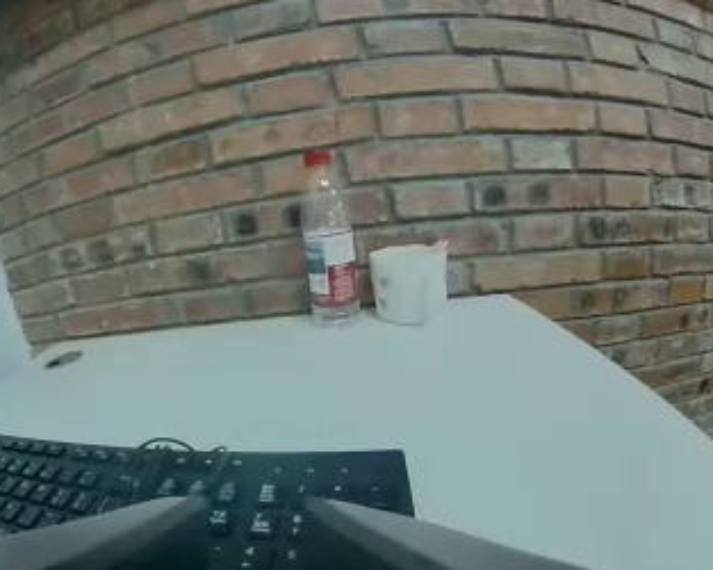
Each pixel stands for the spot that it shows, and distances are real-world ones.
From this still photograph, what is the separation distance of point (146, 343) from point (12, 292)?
13.36 inches

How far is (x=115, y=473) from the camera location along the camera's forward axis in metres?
0.156

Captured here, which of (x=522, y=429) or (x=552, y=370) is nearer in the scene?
(x=522, y=429)

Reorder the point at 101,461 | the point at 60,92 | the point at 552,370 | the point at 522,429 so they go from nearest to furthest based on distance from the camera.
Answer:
the point at 101,461
the point at 522,429
the point at 552,370
the point at 60,92

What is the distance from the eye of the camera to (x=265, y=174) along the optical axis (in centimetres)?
46.9

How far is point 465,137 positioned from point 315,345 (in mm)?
356

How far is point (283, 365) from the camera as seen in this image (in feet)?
1.162

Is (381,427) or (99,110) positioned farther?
(99,110)

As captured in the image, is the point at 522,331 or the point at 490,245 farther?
the point at 490,245

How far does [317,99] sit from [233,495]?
1.568ft

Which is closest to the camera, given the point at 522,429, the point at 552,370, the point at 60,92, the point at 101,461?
the point at 101,461

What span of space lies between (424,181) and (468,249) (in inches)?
4.60

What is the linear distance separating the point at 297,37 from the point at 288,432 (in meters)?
0.497

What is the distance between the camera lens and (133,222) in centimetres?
45.7

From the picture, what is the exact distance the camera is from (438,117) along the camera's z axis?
479 millimetres

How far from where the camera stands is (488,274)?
0.535 meters

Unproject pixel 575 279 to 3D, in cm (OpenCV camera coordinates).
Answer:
(35.9, -1.7, 55.2)

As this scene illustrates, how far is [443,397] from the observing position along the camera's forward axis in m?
0.282

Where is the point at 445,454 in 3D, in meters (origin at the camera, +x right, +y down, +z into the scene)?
(0.063, 0.109, 0.215)

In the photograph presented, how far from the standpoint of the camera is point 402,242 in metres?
0.511

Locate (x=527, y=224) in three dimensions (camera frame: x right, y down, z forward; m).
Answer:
(0.259, -0.093, 0.524)

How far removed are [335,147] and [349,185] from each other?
0.185 ft

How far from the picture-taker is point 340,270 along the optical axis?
16.53 inches
